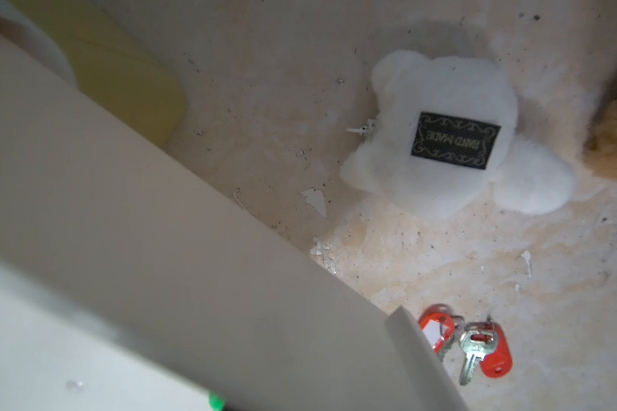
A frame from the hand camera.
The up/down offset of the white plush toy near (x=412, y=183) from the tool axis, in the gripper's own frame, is 4.7cm up.
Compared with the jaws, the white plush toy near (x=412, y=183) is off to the right.
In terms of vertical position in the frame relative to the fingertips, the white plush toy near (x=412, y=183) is further up.
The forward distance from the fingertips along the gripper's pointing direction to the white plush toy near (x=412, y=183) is 5.1cm.
